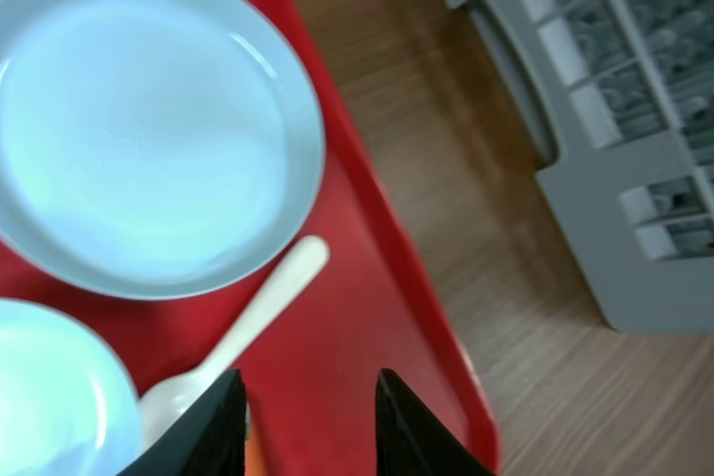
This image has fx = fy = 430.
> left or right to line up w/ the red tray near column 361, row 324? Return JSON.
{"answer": "right"}
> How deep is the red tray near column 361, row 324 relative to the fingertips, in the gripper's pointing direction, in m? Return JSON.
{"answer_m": 0.155}
